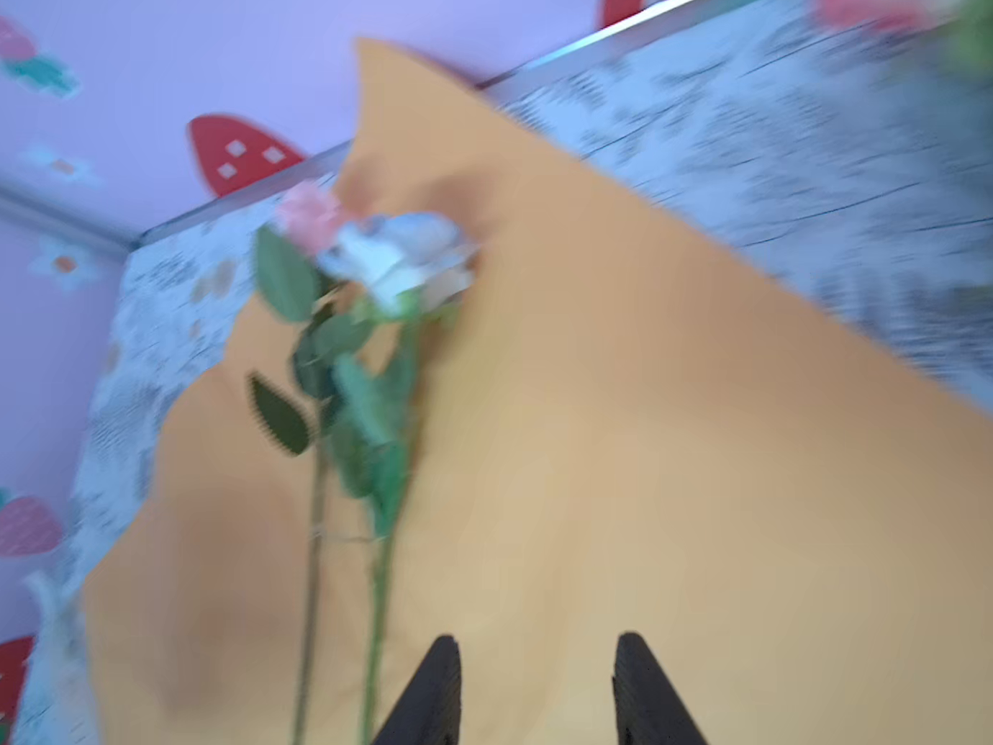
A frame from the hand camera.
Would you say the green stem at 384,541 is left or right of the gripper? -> Left.
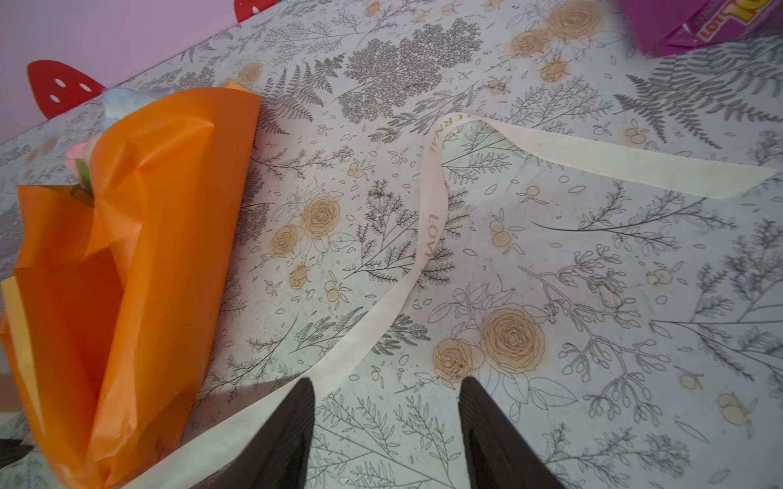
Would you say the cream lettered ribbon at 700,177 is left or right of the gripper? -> Right.
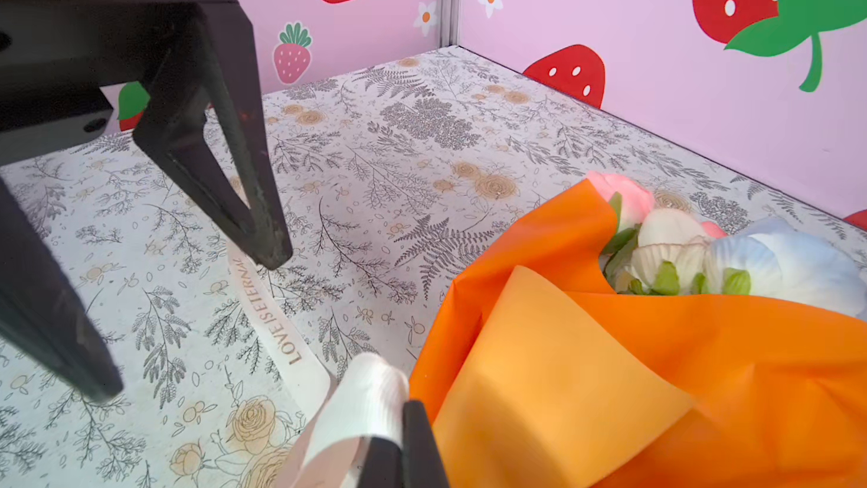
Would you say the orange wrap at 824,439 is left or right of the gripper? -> Right.
